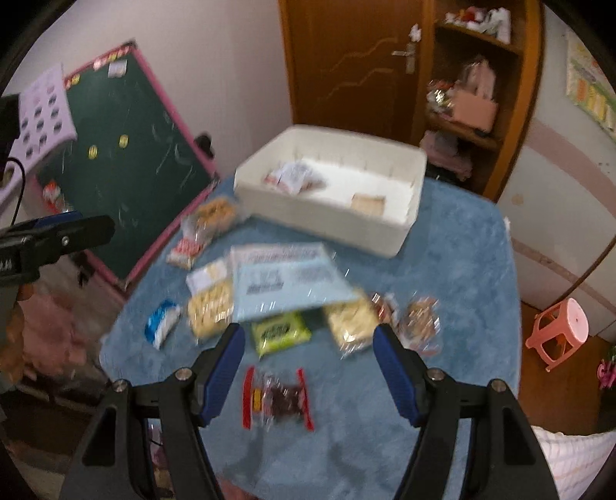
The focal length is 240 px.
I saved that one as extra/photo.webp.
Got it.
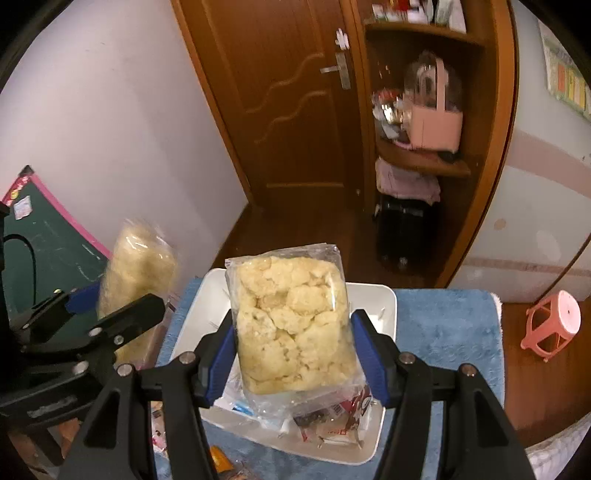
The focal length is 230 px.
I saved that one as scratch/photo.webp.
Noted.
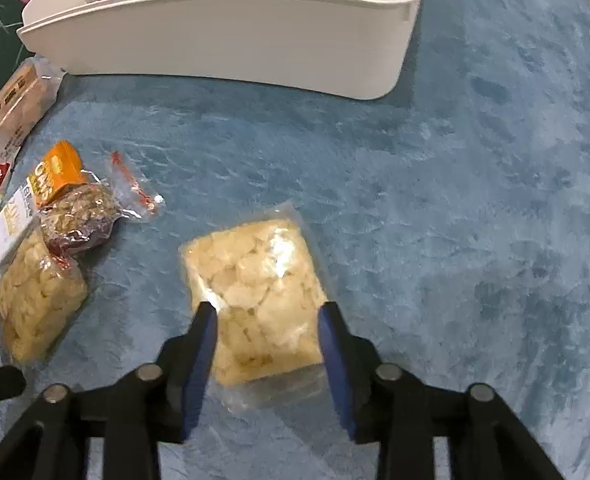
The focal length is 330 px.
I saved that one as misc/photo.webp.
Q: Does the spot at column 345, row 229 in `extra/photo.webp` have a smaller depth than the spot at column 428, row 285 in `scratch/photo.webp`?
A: Yes
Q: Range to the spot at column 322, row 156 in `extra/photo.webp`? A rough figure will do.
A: Roughly 53 centimetres
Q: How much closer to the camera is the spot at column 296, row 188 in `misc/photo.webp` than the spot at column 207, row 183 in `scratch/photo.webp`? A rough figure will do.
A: 105 centimetres
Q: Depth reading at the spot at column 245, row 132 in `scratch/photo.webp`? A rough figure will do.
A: Roughly 123 centimetres
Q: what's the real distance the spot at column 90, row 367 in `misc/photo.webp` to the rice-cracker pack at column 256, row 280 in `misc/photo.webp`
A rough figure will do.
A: Roughly 14 centimetres
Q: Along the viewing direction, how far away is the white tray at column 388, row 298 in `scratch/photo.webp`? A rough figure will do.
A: Roughly 30 centimetres
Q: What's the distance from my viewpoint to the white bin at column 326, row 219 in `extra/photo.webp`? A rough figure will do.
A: Roughly 35 centimetres
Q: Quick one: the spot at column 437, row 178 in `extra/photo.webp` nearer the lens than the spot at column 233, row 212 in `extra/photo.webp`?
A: No
